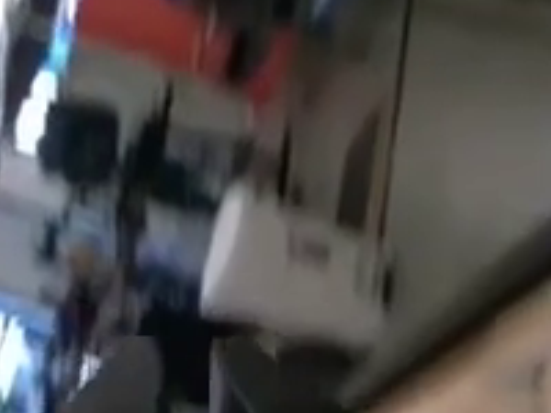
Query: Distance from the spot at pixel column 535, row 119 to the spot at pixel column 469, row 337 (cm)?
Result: Approx. 229.9 cm.
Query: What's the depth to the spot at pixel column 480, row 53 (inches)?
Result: Approx. 132.2 in.
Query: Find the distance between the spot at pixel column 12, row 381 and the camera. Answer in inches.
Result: Approx. 171.4 in.
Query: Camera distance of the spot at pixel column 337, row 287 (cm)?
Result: Approx. 347.0 cm.
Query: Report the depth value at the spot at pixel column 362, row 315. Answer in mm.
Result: Approx. 3468 mm.
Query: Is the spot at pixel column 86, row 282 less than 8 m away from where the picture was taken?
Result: Yes.
